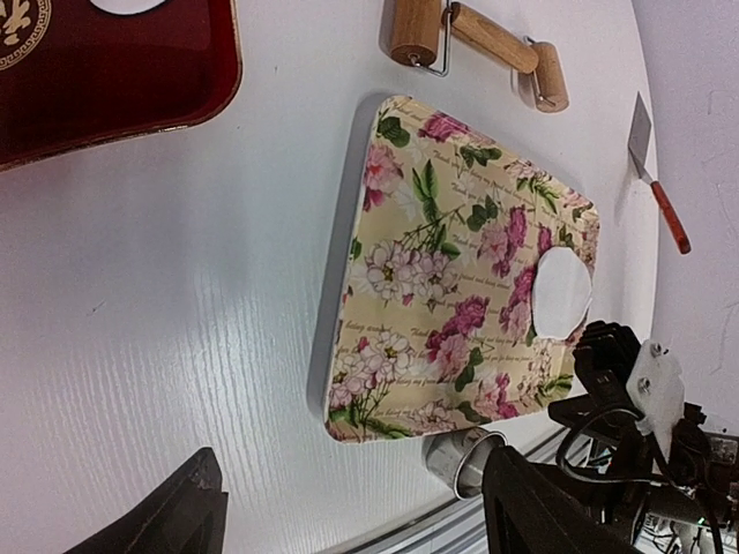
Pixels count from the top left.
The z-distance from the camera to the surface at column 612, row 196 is 42 cm.
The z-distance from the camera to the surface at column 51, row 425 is 14 cm.
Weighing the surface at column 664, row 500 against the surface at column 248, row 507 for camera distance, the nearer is the surface at column 664, row 500.
